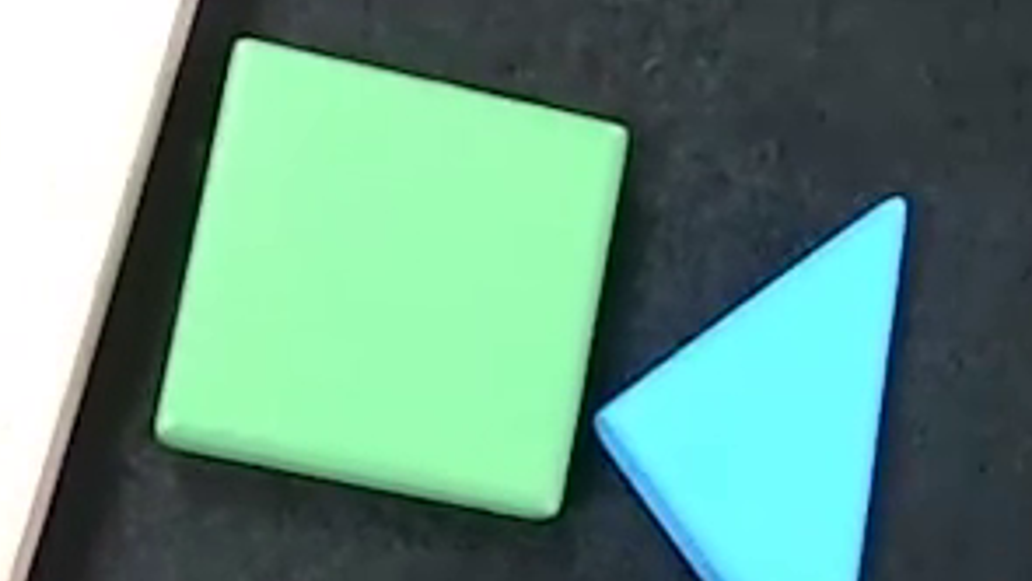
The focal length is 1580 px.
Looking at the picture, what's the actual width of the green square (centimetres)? 3.6 centimeters.
